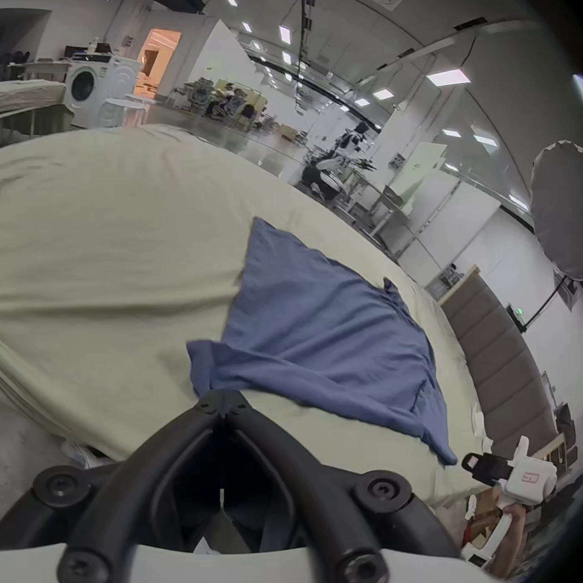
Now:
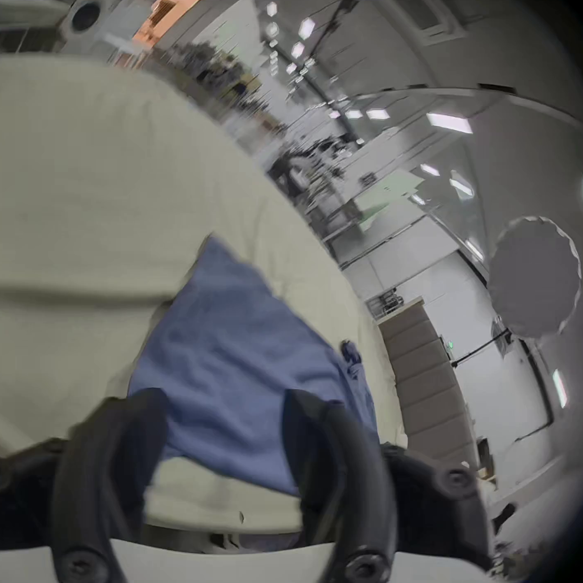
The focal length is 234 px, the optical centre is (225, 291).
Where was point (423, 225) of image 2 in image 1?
[462, 191]
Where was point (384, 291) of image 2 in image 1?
[441, 270]
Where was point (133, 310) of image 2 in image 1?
[184, 314]
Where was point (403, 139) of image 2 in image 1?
[415, 110]
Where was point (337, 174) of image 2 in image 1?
[366, 166]
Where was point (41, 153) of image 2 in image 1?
[90, 212]
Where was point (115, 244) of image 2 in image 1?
[163, 269]
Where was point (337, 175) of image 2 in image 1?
[366, 166]
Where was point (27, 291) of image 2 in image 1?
[100, 308]
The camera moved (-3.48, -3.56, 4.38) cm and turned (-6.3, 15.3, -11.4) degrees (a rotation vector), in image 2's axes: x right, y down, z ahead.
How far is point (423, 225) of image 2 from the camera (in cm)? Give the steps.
In image 1: (462, 191)
Lens distortion: too large to triangulate
Depth by eye ≈ 263.0 cm
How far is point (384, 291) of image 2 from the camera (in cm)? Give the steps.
In image 1: (441, 270)
Lens distortion: too large to triangulate
Depth by eye ≈ 264.6 cm
